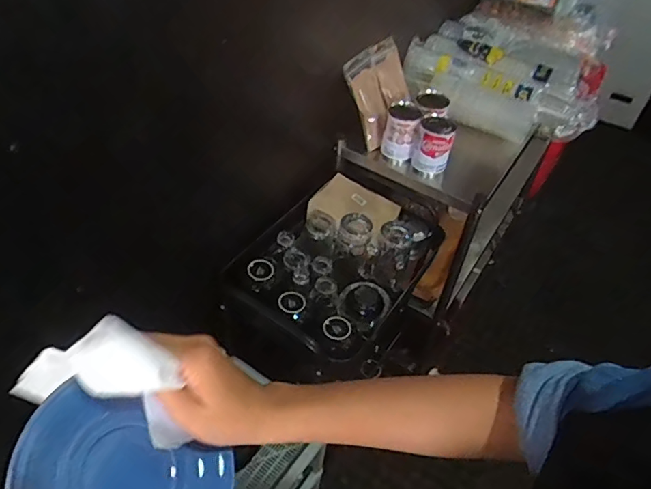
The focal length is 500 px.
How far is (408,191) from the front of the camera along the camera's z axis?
3.429 feet

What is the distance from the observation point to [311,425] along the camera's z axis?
375 millimetres

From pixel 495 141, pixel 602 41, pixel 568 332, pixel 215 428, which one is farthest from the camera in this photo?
pixel 568 332

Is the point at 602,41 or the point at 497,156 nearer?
the point at 497,156

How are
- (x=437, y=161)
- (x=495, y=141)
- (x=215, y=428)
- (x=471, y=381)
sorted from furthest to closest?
1. (x=495, y=141)
2. (x=437, y=161)
3. (x=471, y=381)
4. (x=215, y=428)

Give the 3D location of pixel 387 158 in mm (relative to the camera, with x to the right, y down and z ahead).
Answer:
(133, -184, 1069)

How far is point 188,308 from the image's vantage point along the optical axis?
894 millimetres

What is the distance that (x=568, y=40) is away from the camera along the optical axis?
138.5 cm

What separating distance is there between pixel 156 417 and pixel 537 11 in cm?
145.4

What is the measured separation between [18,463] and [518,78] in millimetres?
1262

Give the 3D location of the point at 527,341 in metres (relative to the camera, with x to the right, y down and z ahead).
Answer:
(0.787, 0.379, 1.951)

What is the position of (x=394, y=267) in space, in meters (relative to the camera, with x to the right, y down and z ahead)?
(0.135, 0.045, 0.987)

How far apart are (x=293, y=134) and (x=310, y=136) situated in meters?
0.040

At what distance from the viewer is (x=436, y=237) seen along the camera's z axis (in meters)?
1.060

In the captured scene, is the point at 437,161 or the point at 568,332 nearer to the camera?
the point at 437,161

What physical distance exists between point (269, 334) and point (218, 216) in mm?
255

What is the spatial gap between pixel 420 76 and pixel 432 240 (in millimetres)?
403

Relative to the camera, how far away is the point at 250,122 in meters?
0.960

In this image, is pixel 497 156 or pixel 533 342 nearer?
pixel 497 156

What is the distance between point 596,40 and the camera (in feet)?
4.565

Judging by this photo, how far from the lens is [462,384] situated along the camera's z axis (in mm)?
410

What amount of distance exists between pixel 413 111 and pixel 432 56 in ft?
0.939

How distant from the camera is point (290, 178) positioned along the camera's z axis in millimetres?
1060
